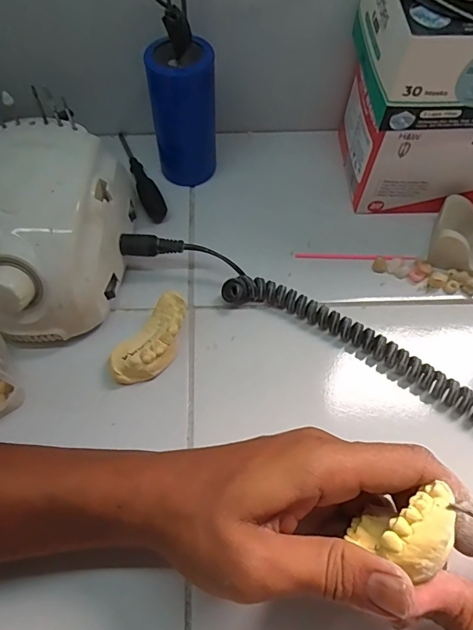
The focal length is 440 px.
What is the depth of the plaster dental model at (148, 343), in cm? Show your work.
Edge pixels: (185, 302), (115, 381)
True size: about 7.3 cm
Size in the image = sqrt((185 - 115)^2 + (381 - 302)^2) = 106 px
Distance = focal length * true size / size in the image = 440 * 7.3 / 106 = 30.3 cm
